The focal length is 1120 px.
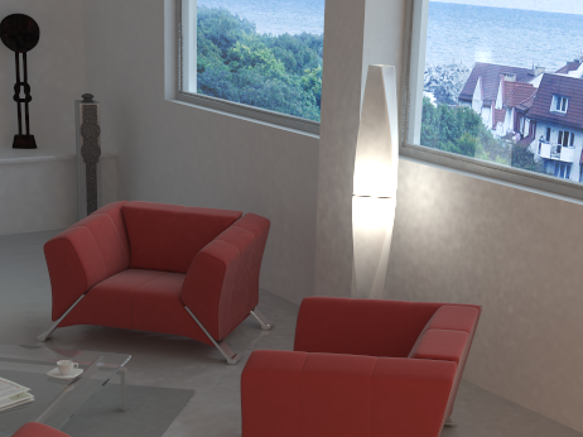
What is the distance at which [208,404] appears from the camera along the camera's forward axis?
6045 mm

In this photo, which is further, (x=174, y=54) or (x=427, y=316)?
(x=174, y=54)

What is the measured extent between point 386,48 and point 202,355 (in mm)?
2158

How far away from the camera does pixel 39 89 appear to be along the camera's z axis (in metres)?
10.2

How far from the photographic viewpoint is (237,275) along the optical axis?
6878 millimetres

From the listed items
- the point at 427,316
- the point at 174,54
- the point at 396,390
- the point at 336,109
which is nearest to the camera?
the point at 396,390

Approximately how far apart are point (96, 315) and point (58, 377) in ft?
4.19

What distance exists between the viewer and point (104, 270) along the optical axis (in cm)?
701

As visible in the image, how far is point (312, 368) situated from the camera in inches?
186

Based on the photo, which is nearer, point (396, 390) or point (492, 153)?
point (396, 390)

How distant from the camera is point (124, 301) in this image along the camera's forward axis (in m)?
6.73

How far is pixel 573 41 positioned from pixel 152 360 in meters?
3.02

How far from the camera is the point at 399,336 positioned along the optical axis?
5.52m

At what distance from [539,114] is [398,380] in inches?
82.1

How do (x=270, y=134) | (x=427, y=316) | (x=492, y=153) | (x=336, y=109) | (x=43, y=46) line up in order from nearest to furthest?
(x=427, y=316), (x=492, y=153), (x=336, y=109), (x=270, y=134), (x=43, y=46)

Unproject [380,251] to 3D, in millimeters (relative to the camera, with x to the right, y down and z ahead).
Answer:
(517, 194, 6485)

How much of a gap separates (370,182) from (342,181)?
2.02 ft

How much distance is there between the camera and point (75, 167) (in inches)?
388

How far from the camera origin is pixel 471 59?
6.43m

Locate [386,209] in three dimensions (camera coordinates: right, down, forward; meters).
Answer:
(0.55, -0.05, 6.41)

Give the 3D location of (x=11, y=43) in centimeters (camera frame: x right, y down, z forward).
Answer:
(-234, -145, 977)

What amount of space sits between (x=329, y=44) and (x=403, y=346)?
2.26 meters

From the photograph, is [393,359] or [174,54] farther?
[174,54]
